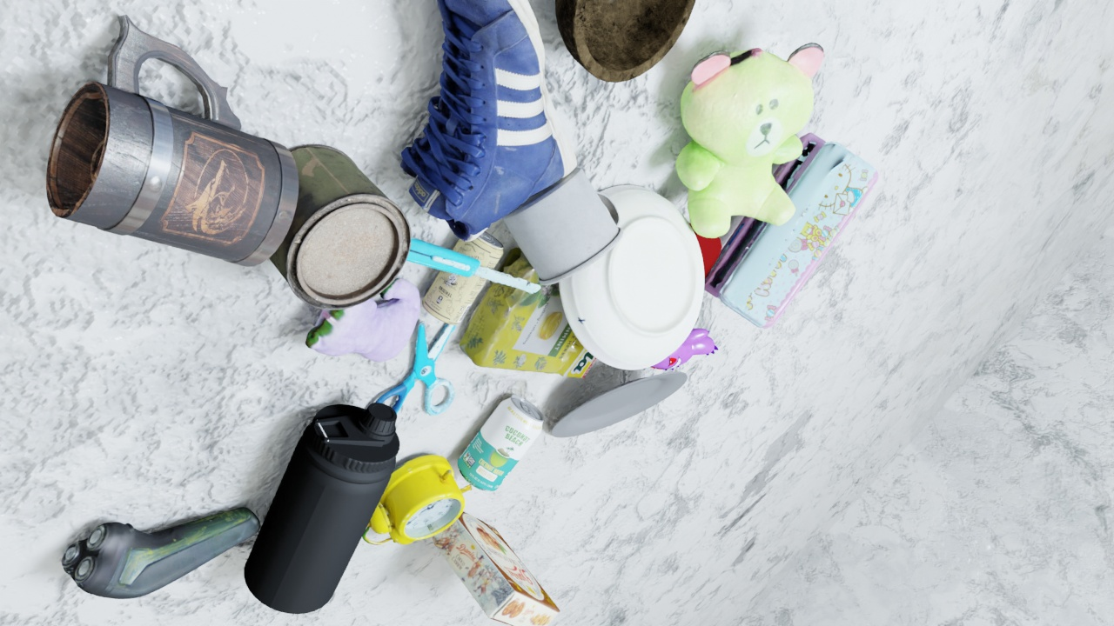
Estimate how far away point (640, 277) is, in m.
0.758
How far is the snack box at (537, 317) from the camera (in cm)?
80.1
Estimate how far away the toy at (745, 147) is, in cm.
77.5
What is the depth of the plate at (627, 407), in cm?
96.9
